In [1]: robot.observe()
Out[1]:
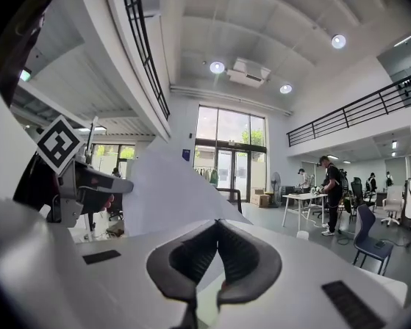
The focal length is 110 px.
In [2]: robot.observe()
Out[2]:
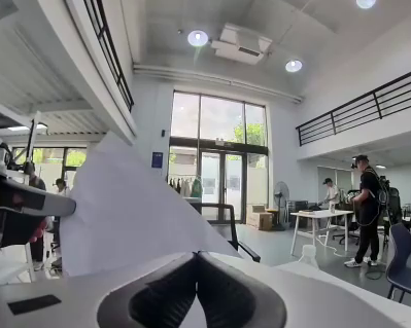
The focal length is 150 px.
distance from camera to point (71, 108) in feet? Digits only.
8.7
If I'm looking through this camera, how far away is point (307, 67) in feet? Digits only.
19.1
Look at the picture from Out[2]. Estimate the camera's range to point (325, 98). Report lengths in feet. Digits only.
16.9
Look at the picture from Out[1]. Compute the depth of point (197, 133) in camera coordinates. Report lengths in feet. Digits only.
17.1
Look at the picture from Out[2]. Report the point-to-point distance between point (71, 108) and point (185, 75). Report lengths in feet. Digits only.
13.0
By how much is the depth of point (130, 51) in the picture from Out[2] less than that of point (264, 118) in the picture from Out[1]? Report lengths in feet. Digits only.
5.2
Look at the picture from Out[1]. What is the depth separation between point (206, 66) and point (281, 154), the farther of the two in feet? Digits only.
3.4
